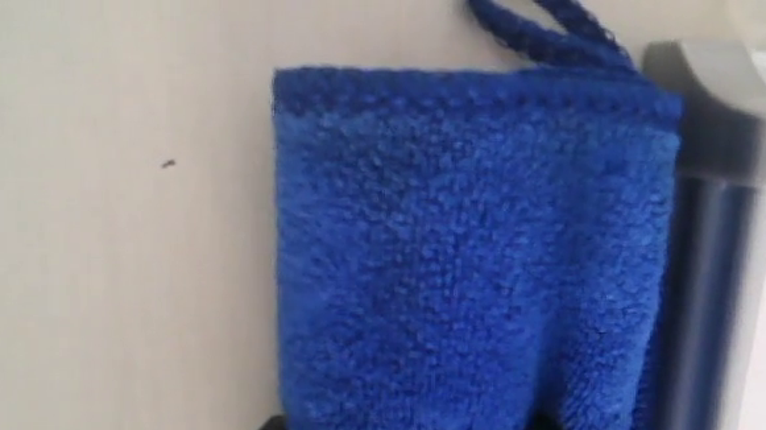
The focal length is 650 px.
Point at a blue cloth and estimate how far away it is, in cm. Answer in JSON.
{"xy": [472, 218], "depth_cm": 9.4}
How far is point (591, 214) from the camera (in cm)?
10.1
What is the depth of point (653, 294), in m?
0.111
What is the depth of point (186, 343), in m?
0.120
